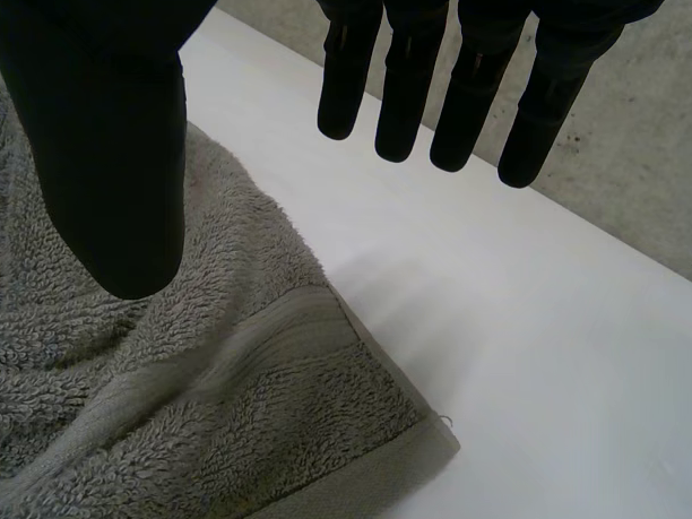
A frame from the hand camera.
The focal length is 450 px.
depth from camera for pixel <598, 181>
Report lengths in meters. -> Close to 0.543 m.
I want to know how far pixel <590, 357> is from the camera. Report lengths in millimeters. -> The depth is 299 mm.
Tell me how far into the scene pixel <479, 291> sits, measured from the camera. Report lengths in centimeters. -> Around 31.7 cm.
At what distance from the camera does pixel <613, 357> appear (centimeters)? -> The depth is 30.9 cm.
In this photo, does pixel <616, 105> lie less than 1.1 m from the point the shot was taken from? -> yep
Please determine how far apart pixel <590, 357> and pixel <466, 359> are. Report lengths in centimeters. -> Roughly 10.6 cm.
